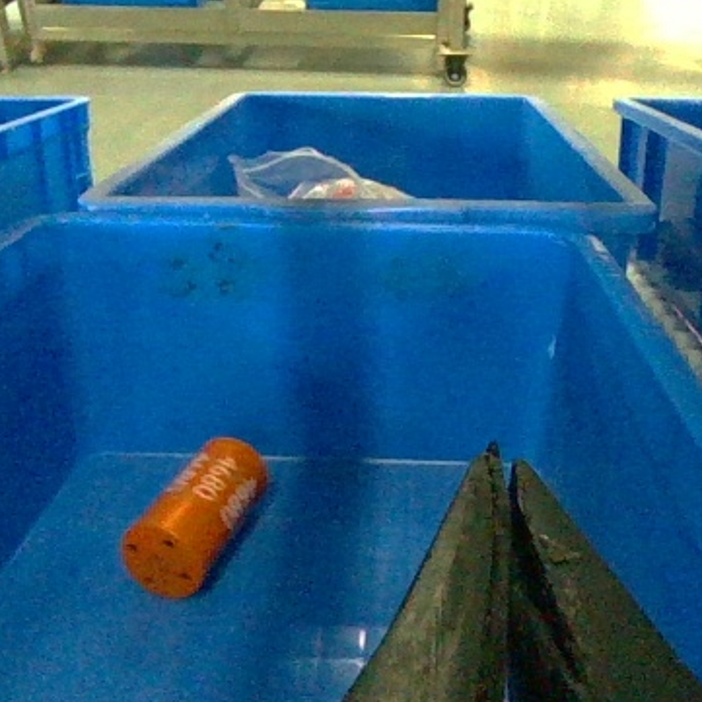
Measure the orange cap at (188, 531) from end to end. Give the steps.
Physical span ≈ 9.3 cm
Opposite edges: (142, 584), (258, 453)
Span in pixels = √((258 - 142)² + (584 - 453)²) = 175 px
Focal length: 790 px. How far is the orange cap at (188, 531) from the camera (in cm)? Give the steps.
Distance from the camera = focal length × physical span / span in pixels = 790 × 9.3 / 175 = 42.0 cm
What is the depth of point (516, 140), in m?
0.89
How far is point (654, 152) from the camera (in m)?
0.80
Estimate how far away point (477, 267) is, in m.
0.45
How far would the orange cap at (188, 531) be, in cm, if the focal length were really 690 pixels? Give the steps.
Distance from the camera = focal length × physical span / span in pixels = 690 × 9.3 / 175 = 36.7 cm
